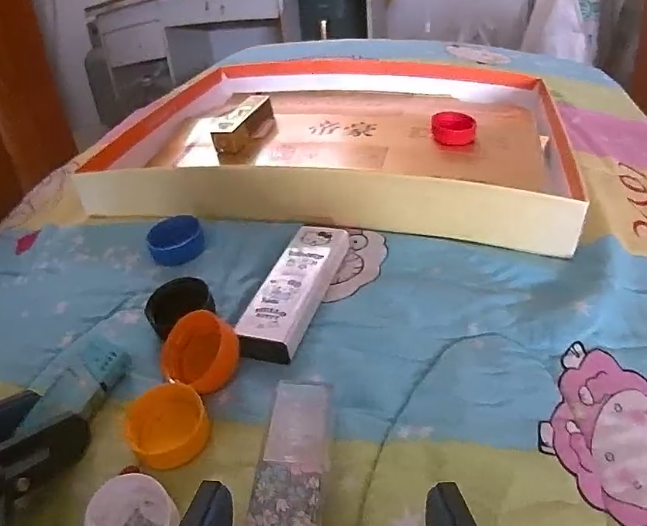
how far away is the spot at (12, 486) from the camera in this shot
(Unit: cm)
11.2 cm.

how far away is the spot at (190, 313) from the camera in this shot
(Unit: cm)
19.6 cm.

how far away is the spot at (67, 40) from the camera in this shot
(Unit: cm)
232.7 cm.

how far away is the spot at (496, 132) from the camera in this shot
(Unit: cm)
32.8 cm.

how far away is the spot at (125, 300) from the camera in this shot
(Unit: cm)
22.2 cm.

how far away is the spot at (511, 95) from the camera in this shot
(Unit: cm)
38.0 cm.

